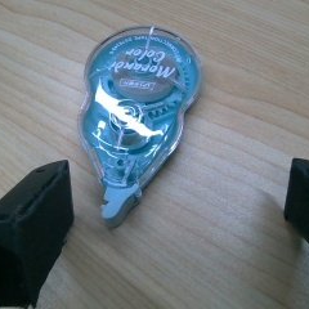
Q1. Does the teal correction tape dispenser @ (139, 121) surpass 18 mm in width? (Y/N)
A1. Y

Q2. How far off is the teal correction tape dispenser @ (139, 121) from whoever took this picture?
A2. It's about 11.0 cm away.

